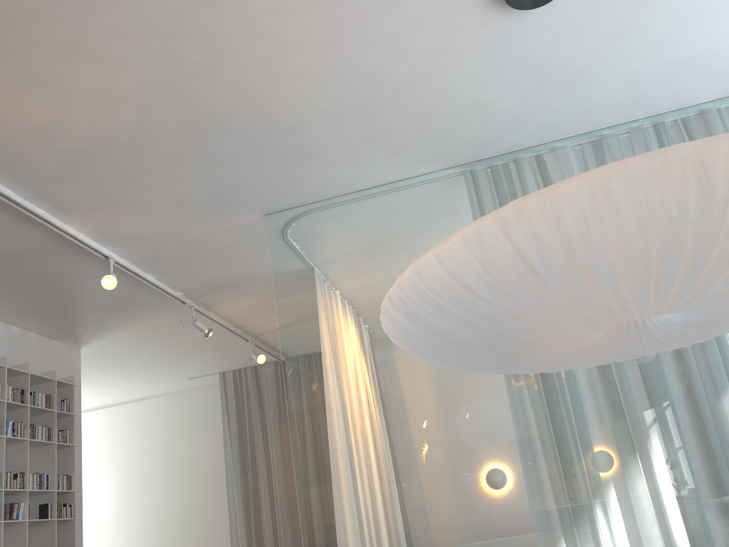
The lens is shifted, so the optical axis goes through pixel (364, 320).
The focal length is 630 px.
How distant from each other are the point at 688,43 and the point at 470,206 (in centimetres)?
118

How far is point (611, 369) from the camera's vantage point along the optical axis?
9.55 feet

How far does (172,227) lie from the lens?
3542 mm

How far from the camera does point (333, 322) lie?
10.8 feet

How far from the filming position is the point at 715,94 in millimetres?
3097

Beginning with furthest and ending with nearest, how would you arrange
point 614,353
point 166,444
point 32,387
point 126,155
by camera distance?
point 166,444 > point 32,387 > point 126,155 > point 614,353

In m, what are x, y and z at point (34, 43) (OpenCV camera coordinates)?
(-1.14, -0.96, 2.17)

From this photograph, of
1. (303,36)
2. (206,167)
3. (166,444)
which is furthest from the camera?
(166,444)

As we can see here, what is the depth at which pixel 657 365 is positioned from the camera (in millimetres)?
2868

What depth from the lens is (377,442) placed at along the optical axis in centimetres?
307

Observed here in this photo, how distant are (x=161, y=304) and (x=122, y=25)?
2.68 metres

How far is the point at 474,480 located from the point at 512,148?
1702 millimetres

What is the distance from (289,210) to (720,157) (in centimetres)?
262

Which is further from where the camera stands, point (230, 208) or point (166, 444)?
point (166, 444)

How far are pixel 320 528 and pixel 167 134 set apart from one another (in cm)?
194

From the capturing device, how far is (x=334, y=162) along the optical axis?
3.16 meters

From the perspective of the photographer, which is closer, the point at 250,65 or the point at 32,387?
the point at 250,65

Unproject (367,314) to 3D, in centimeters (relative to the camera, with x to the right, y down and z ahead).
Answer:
(2, -3, 326)

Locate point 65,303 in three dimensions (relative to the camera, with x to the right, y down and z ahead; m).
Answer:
(-2.05, -0.12, 4.31)

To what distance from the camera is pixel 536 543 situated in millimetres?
2785

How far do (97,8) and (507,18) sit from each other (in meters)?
1.47

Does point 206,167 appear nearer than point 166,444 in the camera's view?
Yes

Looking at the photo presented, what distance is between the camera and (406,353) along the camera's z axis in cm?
315
